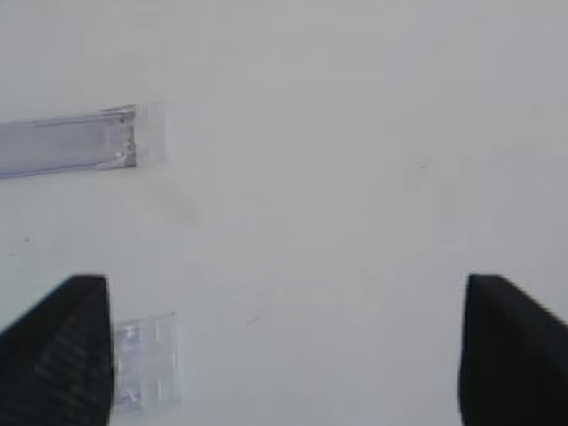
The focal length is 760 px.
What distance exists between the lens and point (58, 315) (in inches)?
3.99

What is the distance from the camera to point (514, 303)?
0.356ft

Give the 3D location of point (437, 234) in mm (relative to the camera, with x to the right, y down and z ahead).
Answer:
(68, 10, 336)

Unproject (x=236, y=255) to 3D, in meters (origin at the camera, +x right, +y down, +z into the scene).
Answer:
(-0.020, 0.018, 0.326)

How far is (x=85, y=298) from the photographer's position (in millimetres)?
108

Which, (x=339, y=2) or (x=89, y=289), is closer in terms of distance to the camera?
(x=89, y=289)

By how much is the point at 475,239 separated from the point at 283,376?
0.348ft

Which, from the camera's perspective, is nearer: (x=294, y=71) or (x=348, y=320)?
(x=348, y=320)

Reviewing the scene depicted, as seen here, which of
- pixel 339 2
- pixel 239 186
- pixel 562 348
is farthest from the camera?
pixel 339 2

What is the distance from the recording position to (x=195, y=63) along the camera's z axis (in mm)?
388

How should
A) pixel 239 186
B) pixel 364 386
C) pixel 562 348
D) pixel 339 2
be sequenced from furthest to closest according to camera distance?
pixel 339 2
pixel 239 186
pixel 364 386
pixel 562 348

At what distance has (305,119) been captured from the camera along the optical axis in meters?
0.37

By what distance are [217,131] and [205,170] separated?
24 mm

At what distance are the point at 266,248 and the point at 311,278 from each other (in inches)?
0.93

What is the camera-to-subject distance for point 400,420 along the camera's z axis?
29.1 cm

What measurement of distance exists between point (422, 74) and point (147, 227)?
16.4 cm

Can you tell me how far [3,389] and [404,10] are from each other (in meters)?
0.37

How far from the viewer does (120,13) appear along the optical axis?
16.02 inches

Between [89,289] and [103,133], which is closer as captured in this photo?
[89,289]

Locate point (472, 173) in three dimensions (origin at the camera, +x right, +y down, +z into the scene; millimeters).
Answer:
(88, -18, 355)

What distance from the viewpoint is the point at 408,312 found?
0.32m

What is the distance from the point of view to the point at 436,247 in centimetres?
33.3

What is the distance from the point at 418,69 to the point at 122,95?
0.499ft
